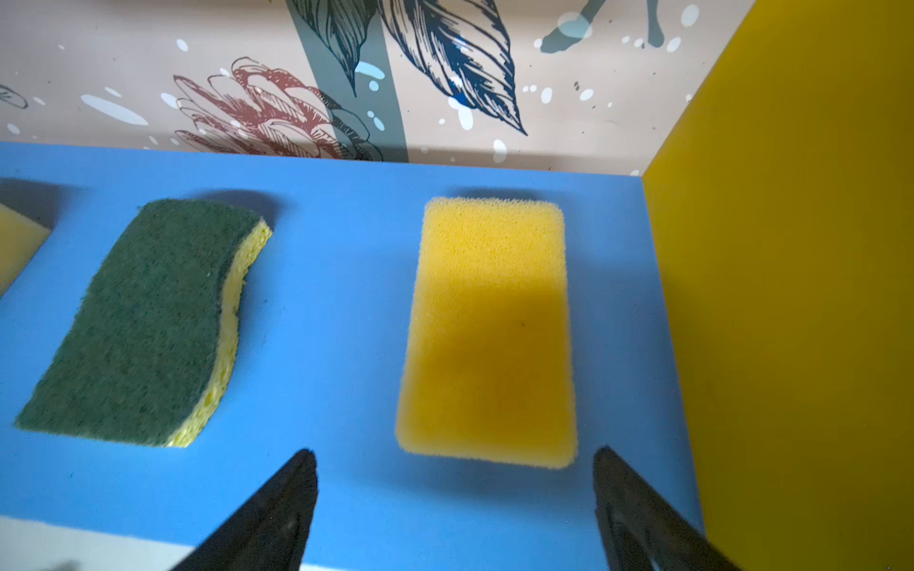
From the camera's view, if the gripper moved a little leftward, would the space between it and the yellow block at [779, 183] get smaller or larger?
larger
Does dragging the green-topped sponge at [134, 381] leftward take it away from the middle of the image?
yes
Reading the image from its top edge downward, does the green-topped sponge at [134, 381] come after the yellow block at [779, 183]?
yes
Is this statement true or false: the yellow block at [779, 183] is not to the right of the yellow sponge at [487, 389]?
false
If a perception system reported the green-topped sponge at [134, 381]'s side relative to the gripper in the camera view without error, which side would it report, right or left?
left
